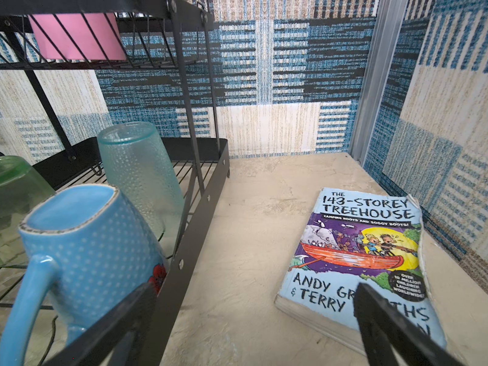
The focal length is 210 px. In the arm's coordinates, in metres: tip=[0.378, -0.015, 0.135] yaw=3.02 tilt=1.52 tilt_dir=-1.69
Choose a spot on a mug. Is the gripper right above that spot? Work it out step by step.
Mug: at (91, 237)
Spot straight below the gripper: below the picture
Error right in the picture ≈ -0.108 m
Error up in the picture ≈ 0.039 m
Picture right, in the arm's axes = (cos(yaw), sin(yaw)) = (cos(3.02), sin(3.02)) = (-0.993, 0.121)
Picture up, in the arm's axes = (-sin(yaw), cos(yaw)) = (-0.121, -0.993)
Move = error right * picture right + error up * picture up = -0.108 * (-0.993, 0.121) + 0.039 * (-0.121, -0.993) = (0.103, -0.052) m
Goal = tip + move = (0.378, -0.015) + (0.103, -0.052) = (0.481, -0.067) m
Length of the move = sqrt(0.103^2 + (-0.052)^2) = 0.115 m
Lined up (within 0.02 m)? 0.115 >= 0.02, so no
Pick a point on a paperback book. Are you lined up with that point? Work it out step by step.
Paperback book: at (360, 246)
Spot straight below the gripper: below the picture
Error right in the picture ≈ 0.118 m
Error up in the picture ≈ 0.117 m
Picture right, in the arm's axes = (cos(yaw), sin(yaw)) = (cos(3.02), sin(3.02)) = (-0.993, 0.121)
Picture up, in the arm's axes = (-sin(yaw), cos(yaw)) = (-0.121, -0.993)
Move = error right * picture right + error up * picture up = 0.118 * (-0.993, 0.121) + 0.117 * (-0.121, -0.993) = (-0.131, -0.102) m
Goal = tip + move = (0.378, -0.015) + (-0.131, -0.102) = (0.247, -0.117) m
Length of the move = sqrt((-0.131)^2 + (-0.102)^2) = 0.166 m
Lined up (within 0.02 m)? 0.166 >= 0.02, so no
